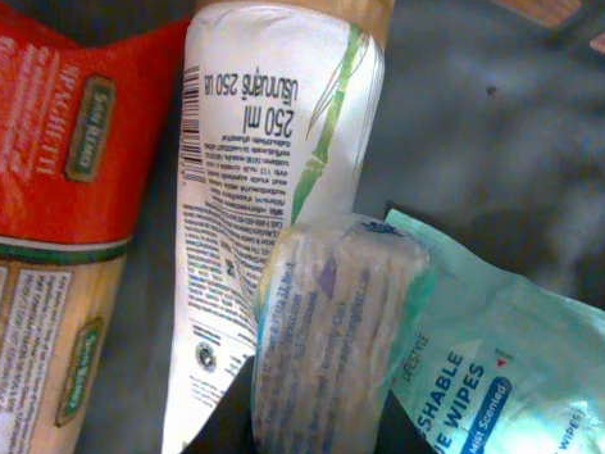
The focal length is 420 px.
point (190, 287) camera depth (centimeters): 10.7
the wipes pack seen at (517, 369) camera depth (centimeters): 9.7
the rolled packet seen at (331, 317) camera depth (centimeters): 6.2
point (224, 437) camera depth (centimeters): 6.2
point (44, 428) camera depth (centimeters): 11.8
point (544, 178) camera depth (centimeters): 12.3
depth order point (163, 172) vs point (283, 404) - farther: point (163, 172)
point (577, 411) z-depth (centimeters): 9.4
